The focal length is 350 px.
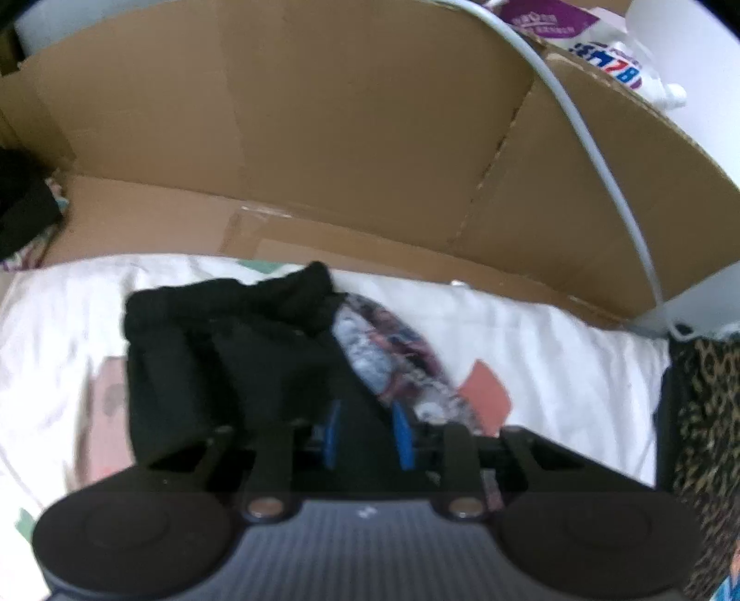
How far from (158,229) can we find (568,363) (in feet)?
1.288

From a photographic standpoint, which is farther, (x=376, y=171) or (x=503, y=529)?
(x=376, y=171)

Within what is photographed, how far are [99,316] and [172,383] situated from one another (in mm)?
129

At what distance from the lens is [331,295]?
21.8 cm

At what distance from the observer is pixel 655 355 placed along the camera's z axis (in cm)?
25.4

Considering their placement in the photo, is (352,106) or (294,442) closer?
(294,442)

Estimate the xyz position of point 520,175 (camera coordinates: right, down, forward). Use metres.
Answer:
(0.111, -0.108, 0.217)

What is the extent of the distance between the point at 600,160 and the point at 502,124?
0.071 m

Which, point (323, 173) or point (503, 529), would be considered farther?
point (323, 173)

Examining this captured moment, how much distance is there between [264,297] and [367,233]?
12.5 cm

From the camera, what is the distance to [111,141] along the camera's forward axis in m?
0.242

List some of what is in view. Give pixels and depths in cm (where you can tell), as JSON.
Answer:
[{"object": "patterned cloth", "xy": [393, 356], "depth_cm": 21.2}, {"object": "black garment", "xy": [208, 361]}, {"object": "white cable", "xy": [597, 153]}]

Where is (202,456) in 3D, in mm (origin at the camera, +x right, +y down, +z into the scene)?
(-44, 36, 77)

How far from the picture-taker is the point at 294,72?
183mm

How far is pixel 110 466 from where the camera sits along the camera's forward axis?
0.182 m

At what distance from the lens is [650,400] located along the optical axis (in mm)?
239

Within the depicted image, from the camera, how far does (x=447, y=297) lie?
26.0 cm

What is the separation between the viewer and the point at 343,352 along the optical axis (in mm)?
207
